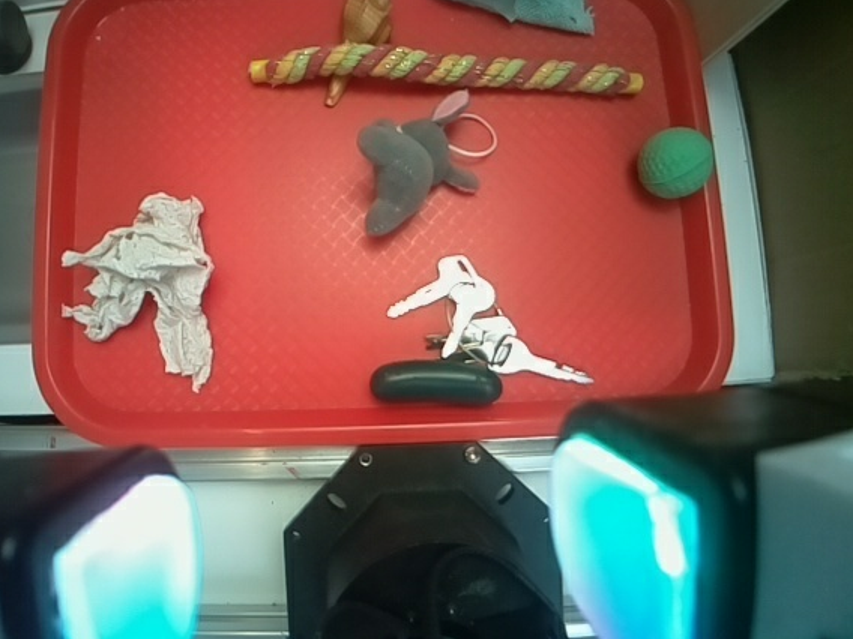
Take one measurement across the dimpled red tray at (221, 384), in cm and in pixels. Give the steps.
Real span ≈ 41.9 cm
Opposite edges: (36, 207), (716, 186)
Span in the image = √((716 − 36)² + (207 − 186)²) = 680 px
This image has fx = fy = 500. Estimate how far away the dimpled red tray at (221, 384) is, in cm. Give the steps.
Distance from the camera = focal length × real span ÷ span in the image = 500 × 41.9 ÷ 680 = 30.8 cm
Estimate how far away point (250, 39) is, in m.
0.316
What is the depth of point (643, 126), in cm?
31.4
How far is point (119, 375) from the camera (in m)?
0.298
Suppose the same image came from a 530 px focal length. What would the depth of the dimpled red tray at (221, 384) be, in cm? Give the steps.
Distance from the camera = focal length × real span ÷ span in the image = 530 × 41.9 ÷ 680 = 32.7 cm
